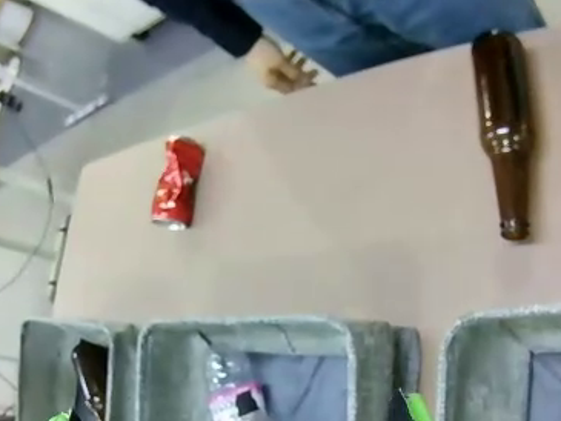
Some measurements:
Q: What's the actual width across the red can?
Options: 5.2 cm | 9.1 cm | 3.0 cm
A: 5.2 cm
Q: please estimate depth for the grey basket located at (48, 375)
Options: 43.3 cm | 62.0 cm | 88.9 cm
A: 88.9 cm
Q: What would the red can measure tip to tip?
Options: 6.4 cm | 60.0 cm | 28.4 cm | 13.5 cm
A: 13.5 cm
